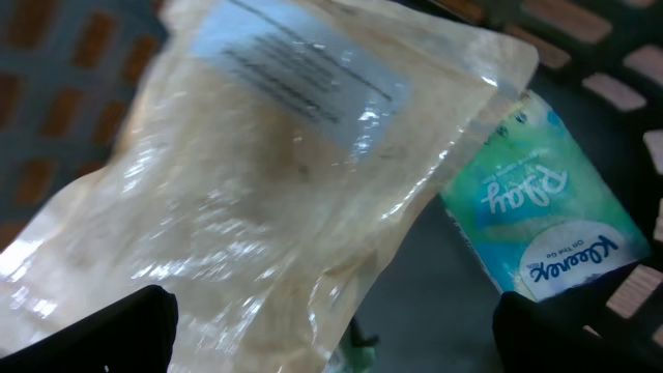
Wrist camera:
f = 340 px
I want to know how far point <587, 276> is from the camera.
Its depth is about 125 mm.

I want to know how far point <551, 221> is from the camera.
Its depth is about 124 mm.

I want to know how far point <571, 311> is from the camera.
Its depth is about 137 mm.

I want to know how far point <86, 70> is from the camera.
Its depth is about 148 mm.

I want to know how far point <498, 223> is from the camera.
Its depth is about 131 mm.

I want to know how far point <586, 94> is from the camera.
Its depth is about 128 mm.

